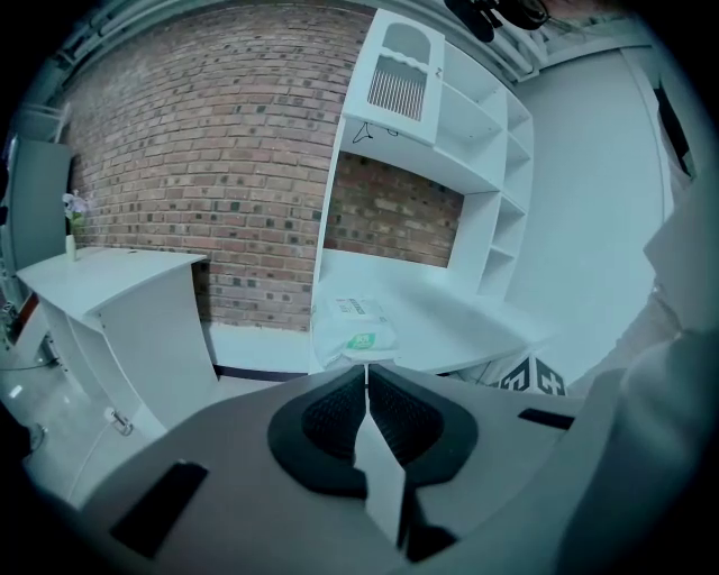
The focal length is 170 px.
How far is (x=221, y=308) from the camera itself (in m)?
0.741

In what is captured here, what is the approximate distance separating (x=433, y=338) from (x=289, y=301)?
722 mm

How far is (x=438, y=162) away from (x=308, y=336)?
40.38 inches

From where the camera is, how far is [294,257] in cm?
76.3

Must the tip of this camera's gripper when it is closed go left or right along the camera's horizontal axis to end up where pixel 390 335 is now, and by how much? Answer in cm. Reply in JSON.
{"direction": "right", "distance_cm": 3.1}

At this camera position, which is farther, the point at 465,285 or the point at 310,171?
the point at 465,285

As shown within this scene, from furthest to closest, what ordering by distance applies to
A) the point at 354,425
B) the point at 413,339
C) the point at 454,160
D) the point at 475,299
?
the point at 475,299
the point at 454,160
the point at 413,339
the point at 354,425

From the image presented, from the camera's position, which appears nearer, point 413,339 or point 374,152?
point 413,339

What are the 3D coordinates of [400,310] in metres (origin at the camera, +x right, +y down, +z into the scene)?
(0.103, 0.067, 0.438)

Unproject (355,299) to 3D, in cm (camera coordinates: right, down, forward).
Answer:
(-1.1, 2.7, 32.2)

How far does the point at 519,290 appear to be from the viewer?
813mm

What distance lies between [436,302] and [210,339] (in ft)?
3.793

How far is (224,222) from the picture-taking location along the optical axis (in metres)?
0.619

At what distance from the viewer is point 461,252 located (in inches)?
31.79

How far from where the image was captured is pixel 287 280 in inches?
31.09

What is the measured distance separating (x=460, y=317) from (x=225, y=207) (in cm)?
101.3

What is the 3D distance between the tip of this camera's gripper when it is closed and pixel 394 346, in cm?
11.7

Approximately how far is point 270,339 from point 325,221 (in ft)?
2.414

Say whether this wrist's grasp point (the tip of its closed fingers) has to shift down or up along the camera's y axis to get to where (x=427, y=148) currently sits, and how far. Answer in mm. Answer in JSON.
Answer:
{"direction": "up", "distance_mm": 513}

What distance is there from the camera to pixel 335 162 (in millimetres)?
413

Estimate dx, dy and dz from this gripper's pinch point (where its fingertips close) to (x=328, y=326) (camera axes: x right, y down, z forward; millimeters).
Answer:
(-51, 1, 110)

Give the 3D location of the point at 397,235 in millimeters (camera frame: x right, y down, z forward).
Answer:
(185, -259, 848)

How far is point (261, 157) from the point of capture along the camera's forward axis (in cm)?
56.9

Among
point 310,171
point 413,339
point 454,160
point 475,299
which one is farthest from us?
point 475,299

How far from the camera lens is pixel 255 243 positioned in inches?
27.28

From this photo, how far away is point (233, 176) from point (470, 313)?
42.68 inches

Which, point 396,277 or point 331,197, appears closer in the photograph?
point 331,197
